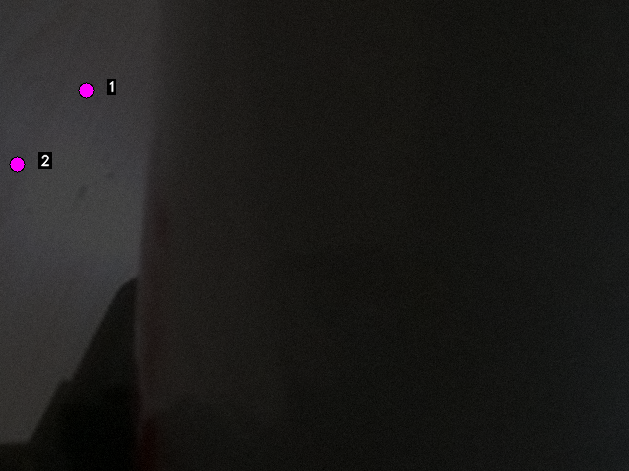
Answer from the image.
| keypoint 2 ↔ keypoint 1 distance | 4.4 centimetres |
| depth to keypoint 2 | 28.3 centimetres |
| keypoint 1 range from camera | 31.1 centimetres |
